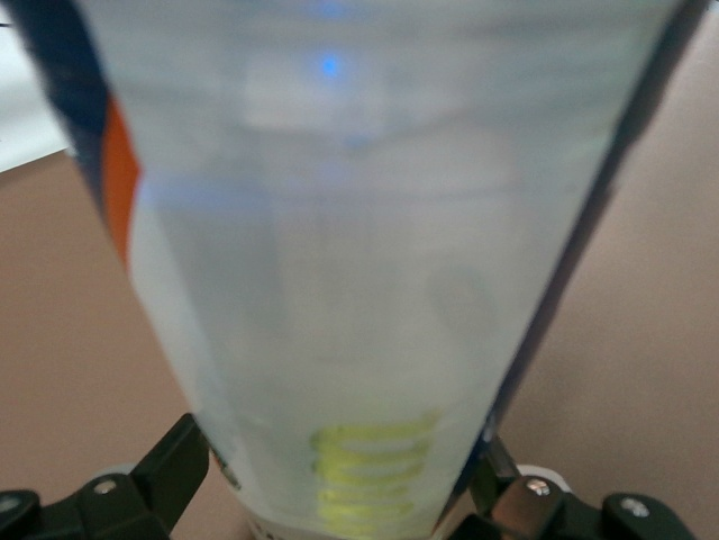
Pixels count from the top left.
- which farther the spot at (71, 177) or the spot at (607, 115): The spot at (71, 177)
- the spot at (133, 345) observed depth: 25 cm
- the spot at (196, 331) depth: 9 cm
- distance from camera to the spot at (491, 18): 9 cm
